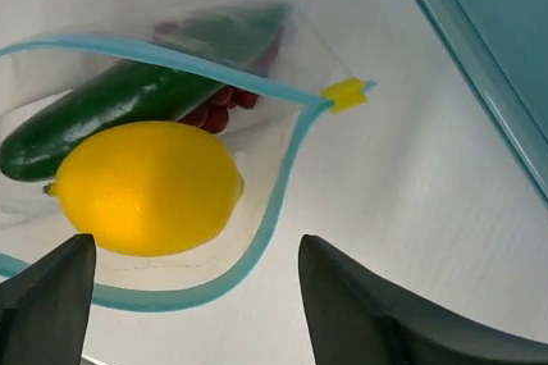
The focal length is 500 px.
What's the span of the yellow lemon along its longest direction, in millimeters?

Around 89 mm, longest side.

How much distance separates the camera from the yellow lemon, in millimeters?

I'd estimate 209 mm.

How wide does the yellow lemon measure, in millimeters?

59 mm or so.

